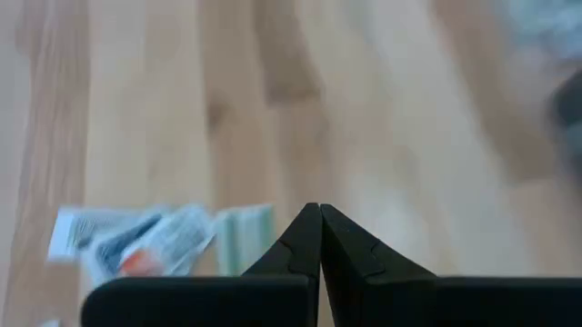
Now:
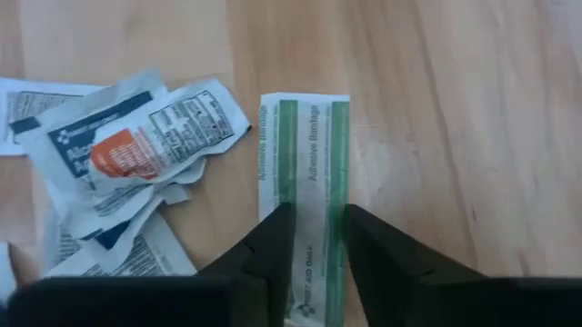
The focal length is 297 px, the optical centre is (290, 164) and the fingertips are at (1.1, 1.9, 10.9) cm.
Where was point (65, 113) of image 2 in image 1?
[108, 232]
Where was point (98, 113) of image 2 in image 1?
[127, 231]
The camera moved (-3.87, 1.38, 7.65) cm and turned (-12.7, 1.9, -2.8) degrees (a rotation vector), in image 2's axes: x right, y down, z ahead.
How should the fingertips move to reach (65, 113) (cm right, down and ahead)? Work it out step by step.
In image 1: (108, 232)
Lens distortion: small
Corrected for the turn = (108, 232) rotated by (12.7, -1.9, 2.8) degrees = (97, 157)
Parallax in y = 157 - 113 = 44 px
Pixels from centre = 157 - 164 = -7 px
Depth = (focal length · move down - pixels from centre · move ahead) / parallax = (297 · 1.38 - (-7) · 7.65) / 44 = (409.86 - (-53.55)) / 44 = 463.41 / 44 = 10.5 cm
Right of the camera = (x - centre x) · depth / focal length = (65 - 290) · 10.5 / 297 = -8.0 cm
Down from the camera = (y - centre y) · depth / focal length = (113 - 164) · 10.5 / 297 = -1.8 cm
From the fingertips = (right, down, depth) - fingertips = (-8.0, -1.8, 10.5) - (1.1, 1.9, 10.9) = (-9.1, -3.7, -0.4) cm
Would the fingertips close on that exact spot? no
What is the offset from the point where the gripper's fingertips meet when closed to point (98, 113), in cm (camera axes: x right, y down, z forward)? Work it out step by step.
In image 1: (127, 231)
Lens distortion: small
Corrected for the turn = (127, 231) rotated by (12.7, -1.9, 2.8) degrees = (116, 157)
Parallax in y = 157 - 113 = 44 px
Pixels from centre = 157 - 164 = -7 px
Depth = (focal length · move down - pixels from centre · move ahead) / parallax = (297 · 1.38 - (-7) · 7.65) / 44 = (409.86 - (-53.55)) / 44 = 463.41 / 44 = 10.5 cm
Right of the camera = (x - centre x) · depth / focal length = (98 - 290) · 10.5 / 297 = -6.8 cm
Down from the camera = (y - centre y) · depth / focal length = (113 - 164) · 10.5 / 297 = -1.8 cm
From the fingertips = (right, down, depth) - fingertips = (-6.8, -1.8, 10.5) - (1.1, 1.9, 10.9) = (-7.9, -3.7, -0.4) cm
Would the fingertips close on that exact spot? no
